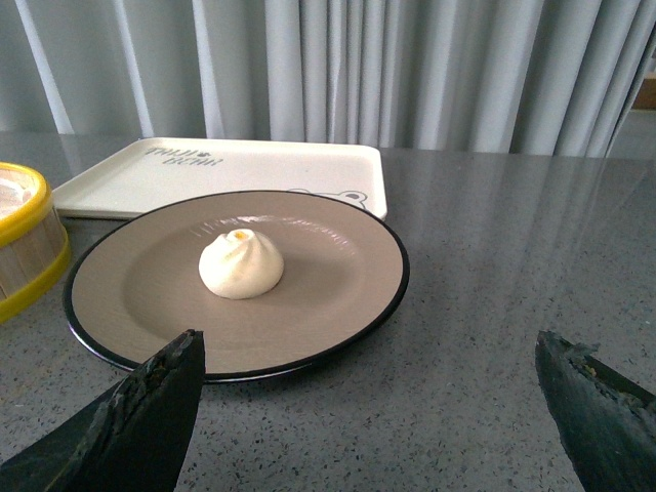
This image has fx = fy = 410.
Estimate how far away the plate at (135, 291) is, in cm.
24.7
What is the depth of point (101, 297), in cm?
24.8
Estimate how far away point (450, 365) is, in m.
0.262
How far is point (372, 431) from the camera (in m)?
0.219
